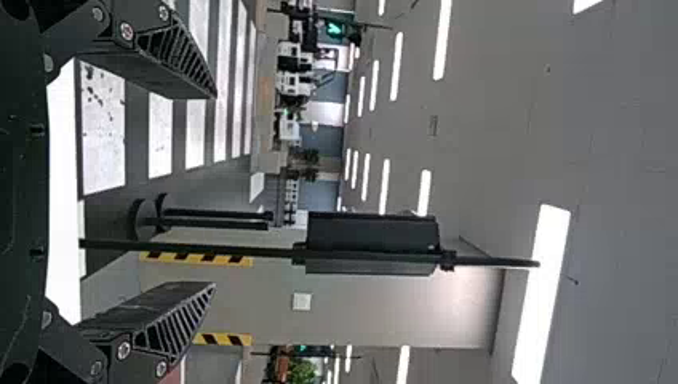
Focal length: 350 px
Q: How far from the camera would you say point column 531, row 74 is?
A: 2.39 metres
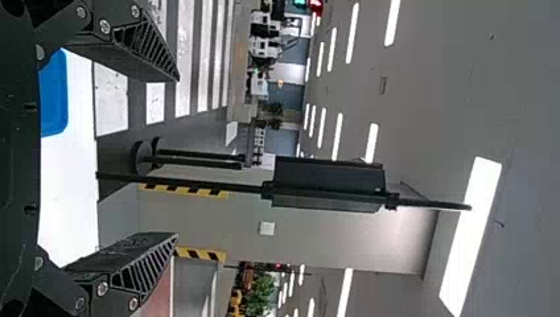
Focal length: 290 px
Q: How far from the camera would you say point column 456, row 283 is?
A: 2.16 metres
